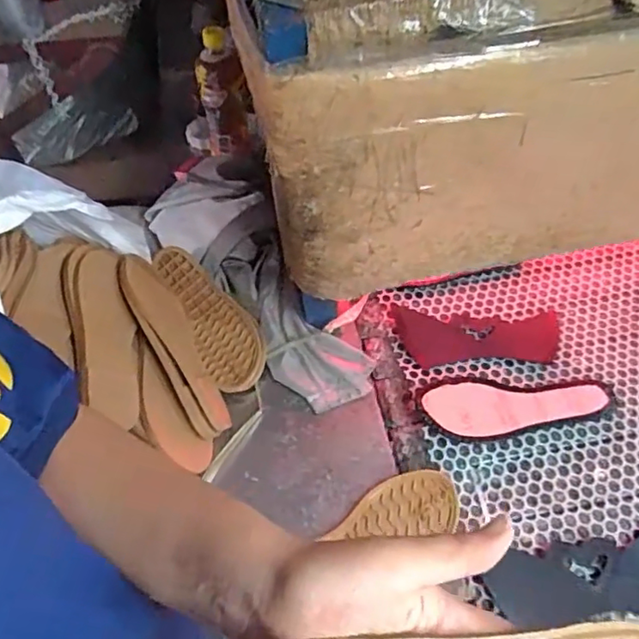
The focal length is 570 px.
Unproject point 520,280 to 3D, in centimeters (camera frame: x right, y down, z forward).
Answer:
(27.9, -5.4, 79.7)

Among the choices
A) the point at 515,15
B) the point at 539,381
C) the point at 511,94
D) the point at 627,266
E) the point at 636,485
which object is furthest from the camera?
the point at 627,266

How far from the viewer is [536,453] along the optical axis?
0.645 meters

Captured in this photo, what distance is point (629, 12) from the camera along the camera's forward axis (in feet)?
1.423

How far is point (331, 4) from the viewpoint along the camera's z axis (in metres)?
0.415

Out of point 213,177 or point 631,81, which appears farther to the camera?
point 213,177

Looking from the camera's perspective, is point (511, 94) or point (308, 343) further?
point (308, 343)

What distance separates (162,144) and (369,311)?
2.053 feet

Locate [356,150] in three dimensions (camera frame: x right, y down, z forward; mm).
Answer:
(31, -145, 491)

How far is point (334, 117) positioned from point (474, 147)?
0.437 feet

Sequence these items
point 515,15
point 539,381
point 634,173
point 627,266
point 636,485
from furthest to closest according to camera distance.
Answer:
point 627,266 → point 539,381 → point 636,485 → point 634,173 → point 515,15

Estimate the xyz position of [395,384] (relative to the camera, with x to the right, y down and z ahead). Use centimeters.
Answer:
(9.4, 8.0, 71.0)

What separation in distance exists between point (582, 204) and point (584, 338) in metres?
0.230

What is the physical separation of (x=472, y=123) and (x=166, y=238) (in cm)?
48.2

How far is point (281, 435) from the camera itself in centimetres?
65.2

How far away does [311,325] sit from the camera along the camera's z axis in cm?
70.1

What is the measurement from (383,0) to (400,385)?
42.9cm

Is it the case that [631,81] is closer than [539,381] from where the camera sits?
Yes

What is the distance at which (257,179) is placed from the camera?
820mm

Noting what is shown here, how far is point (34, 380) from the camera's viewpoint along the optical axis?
1.057 feet

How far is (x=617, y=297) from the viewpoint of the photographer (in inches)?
30.73

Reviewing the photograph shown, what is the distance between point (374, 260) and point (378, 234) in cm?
3.5

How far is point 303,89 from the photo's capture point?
1.473 feet
